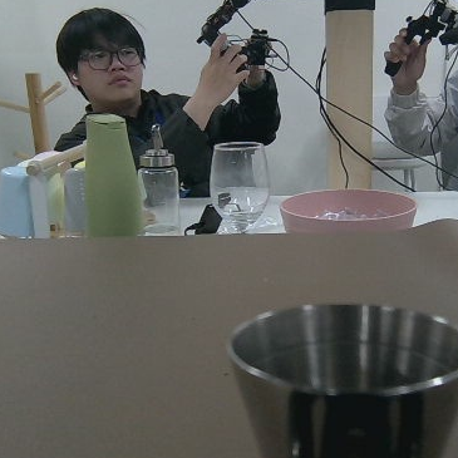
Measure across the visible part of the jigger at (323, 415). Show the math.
Real span ~ 6.6 cm
Edges: (249, 415), (454, 415)
Span in the image = 454 - 249 = 205 px
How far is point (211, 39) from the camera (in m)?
1.351
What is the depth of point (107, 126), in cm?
69.4
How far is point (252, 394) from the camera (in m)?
0.185
